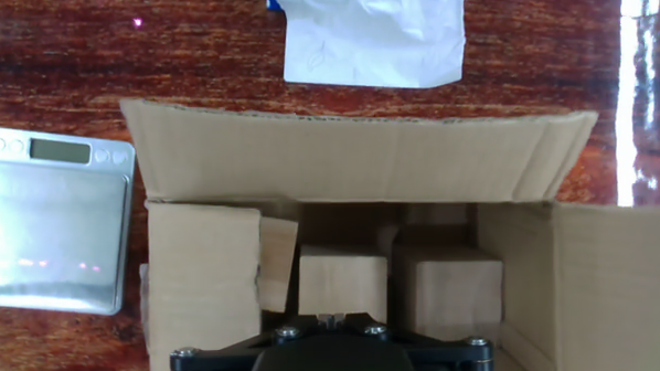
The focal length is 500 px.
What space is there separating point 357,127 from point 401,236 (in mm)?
199

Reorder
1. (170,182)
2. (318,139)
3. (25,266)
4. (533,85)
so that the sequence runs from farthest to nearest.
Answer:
(533,85), (25,266), (170,182), (318,139)

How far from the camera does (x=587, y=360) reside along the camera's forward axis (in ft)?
0.81

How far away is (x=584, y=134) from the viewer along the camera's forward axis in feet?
0.73

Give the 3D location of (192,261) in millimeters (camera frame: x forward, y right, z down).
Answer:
(237, -65, 36)

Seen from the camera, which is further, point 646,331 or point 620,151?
point 620,151

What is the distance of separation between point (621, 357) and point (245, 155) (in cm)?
20.2

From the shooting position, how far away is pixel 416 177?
0.760ft

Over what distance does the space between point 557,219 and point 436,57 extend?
174 mm

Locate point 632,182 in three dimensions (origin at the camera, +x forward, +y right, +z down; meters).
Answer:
(0.409, 0.249, -0.002)

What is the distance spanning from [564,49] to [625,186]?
0.402ft

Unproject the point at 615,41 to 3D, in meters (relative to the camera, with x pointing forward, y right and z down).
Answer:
(0.406, 0.232, -0.117)

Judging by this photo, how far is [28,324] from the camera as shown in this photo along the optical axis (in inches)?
14.72

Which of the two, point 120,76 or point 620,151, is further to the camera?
point 620,151

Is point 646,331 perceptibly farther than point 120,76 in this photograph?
No

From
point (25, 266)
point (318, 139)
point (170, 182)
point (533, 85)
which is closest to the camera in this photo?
point (318, 139)

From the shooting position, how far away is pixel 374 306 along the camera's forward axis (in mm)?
330

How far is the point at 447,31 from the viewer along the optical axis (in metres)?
0.37

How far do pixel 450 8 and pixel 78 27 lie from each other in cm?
27.2

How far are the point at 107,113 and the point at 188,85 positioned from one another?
6.3 centimetres

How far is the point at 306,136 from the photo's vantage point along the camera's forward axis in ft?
0.69

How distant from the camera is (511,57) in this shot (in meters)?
0.40

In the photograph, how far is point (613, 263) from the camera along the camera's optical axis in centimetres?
23.8
